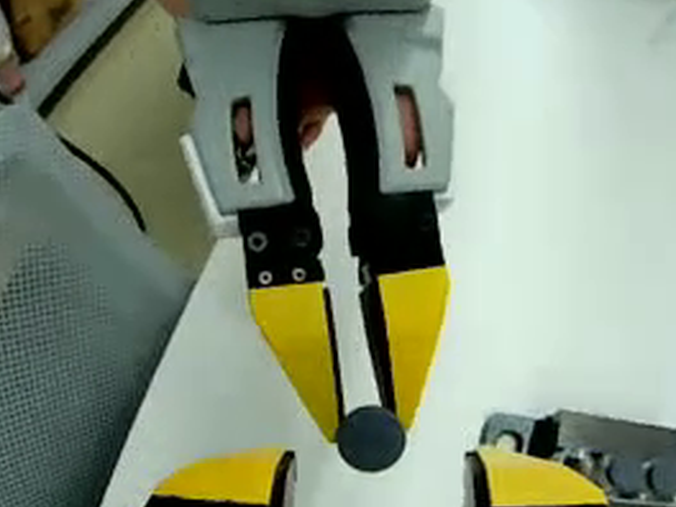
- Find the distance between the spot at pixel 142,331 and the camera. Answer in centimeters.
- 32.5cm
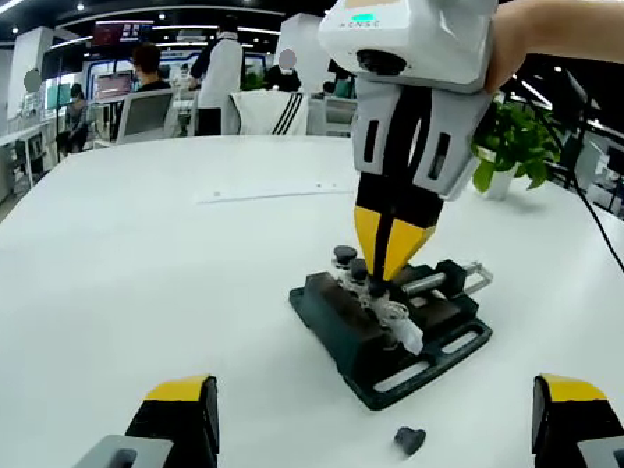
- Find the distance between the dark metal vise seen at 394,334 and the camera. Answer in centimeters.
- 19.0cm
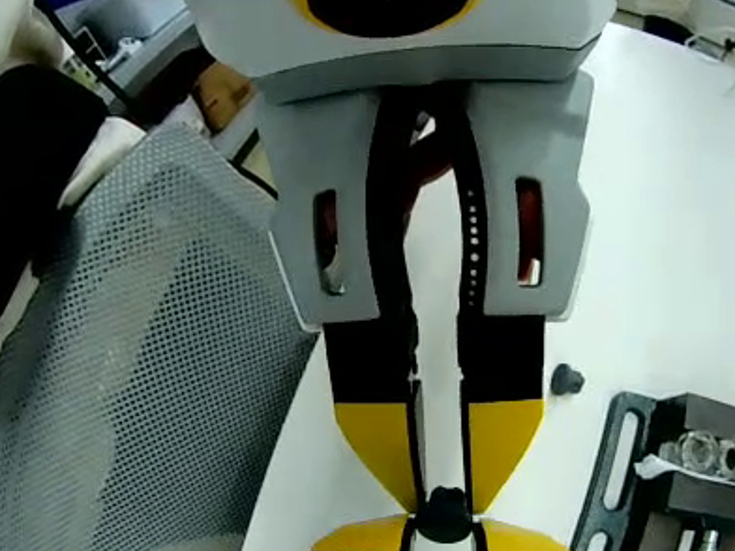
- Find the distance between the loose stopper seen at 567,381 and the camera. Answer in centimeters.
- 18.9cm
